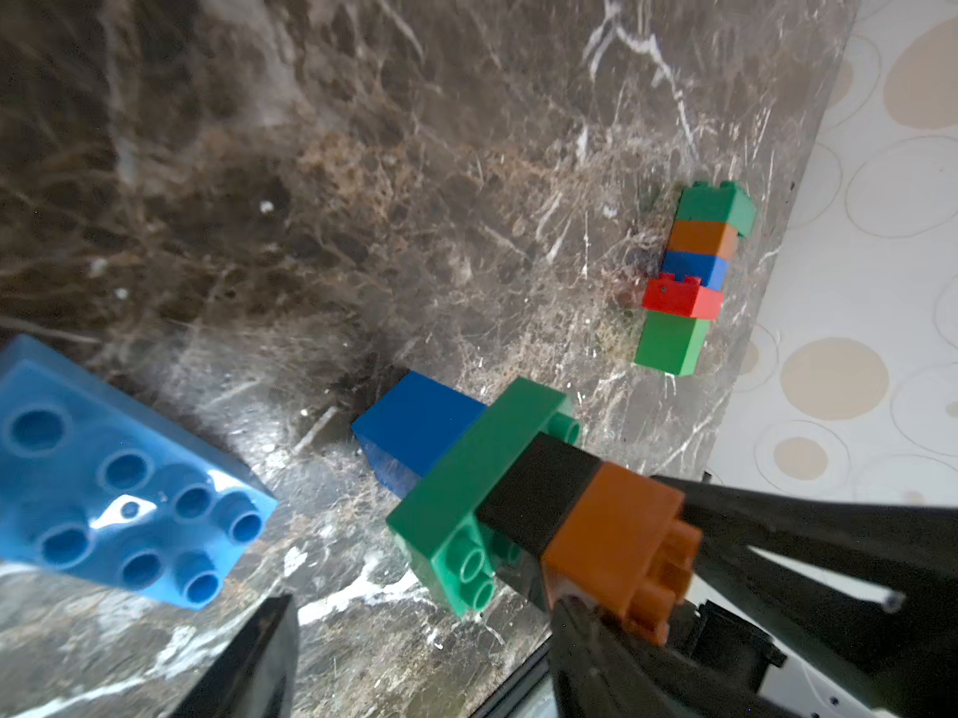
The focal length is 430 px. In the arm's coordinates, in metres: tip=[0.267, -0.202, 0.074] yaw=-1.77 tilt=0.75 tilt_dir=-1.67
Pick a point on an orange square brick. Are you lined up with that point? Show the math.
Orange square brick: at (622, 550)
Where the gripper would land if lowered vertically: (285, 483)
Error right in the image ≈ 0.035 m
Error up in the image ≈ 0.015 m (as if seen from straight overhead; perspective puts the point's pixel below the landing spot)
Image right, in the arm's axes = (cos(yaw), sin(yaw)) = (cos(-1.77), sin(-1.77)) = (-0.198, -0.980)
Image up, in the arm's axes = (-sin(yaw), cos(yaw)) = (0.980, -0.198)
Move = error right × image right + error up × image up = 0.035 × (-0.198, -0.980) + 0.015 × (0.980, -0.198) = (0.008, -0.037) m
Target = tip + move = (0.267, -0.202) + (0.008, -0.037) = (0.275, -0.239) m
Distance to move = √(0.008² + (-0.037)²) = 0.038 m
Lined up (within 0.02 m)? 0.038 ≥ 0.02, so no
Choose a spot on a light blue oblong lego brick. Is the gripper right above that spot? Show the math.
Light blue oblong lego brick: at (48, 475)
Where the gripper would land if lowered vertically: (285, 483)
Error right in the image ≈ -0.052 m
Error up in the image ≈ 0.037 m
Image right, in the arm's axes = (cos(yaw), sin(yaw)) = (cos(-1.77), sin(-1.77)) = (-0.198, -0.980)
Image up, in the arm's axes = (-sin(yaw), cos(yaw)) = (0.980, -0.198)
Move = error right × image right + error up × image up = -0.052 × (-0.198, -0.980) + 0.037 × (0.980, -0.198) = (0.047, 0.044) m
Target = tip + move = (0.267, -0.202) + (0.047, 0.044) = (0.314, -0.158) m
Distance to move = √(0.047² + 0.044²) = 0.064 m
Lined up (within 0.02 m)? 0.064 ≥ 0.02, so no
